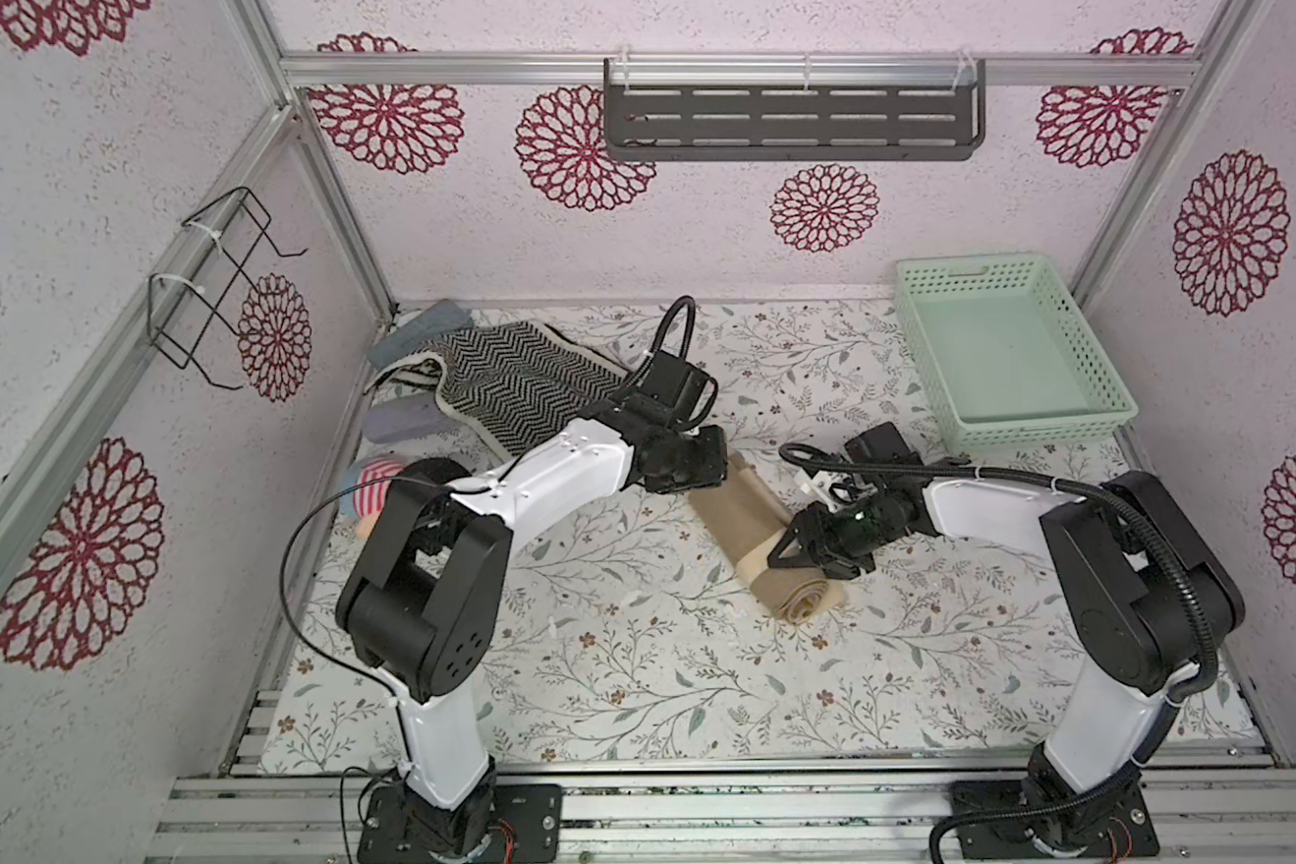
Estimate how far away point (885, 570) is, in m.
0.935
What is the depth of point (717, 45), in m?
0.943
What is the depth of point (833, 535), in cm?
84.2
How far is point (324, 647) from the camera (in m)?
0.875
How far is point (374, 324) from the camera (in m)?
1.264
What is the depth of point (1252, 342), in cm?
90.4
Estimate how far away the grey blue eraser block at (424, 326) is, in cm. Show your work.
Opposite edges: (381, 346), (467, 307)
Actual size ≈ 14.6 cm
Size in pixels = √((467 - 381)² + (346 - 307)²) = 94 px
Focal length ≈ 730 px
Distance = focal length × actual size / size in pixels = 730 × 14.6 / 94 = 113.4 cm
